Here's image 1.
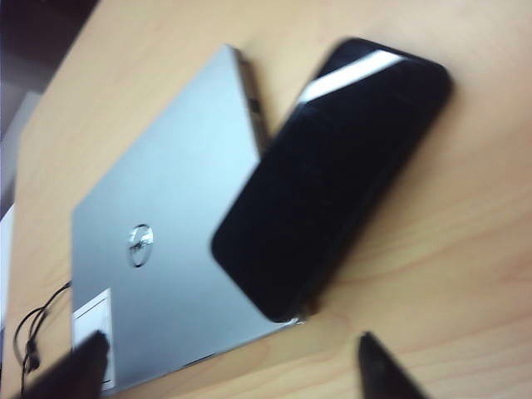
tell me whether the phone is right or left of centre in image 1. Right.
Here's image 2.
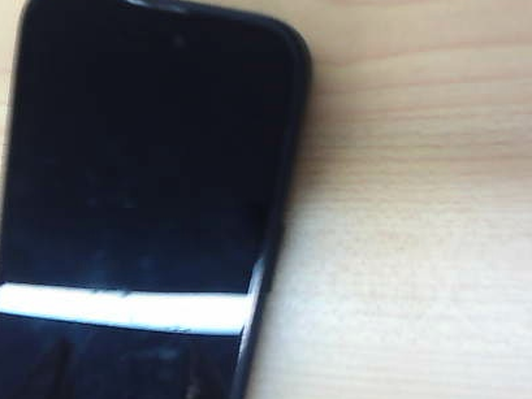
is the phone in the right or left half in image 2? Left.
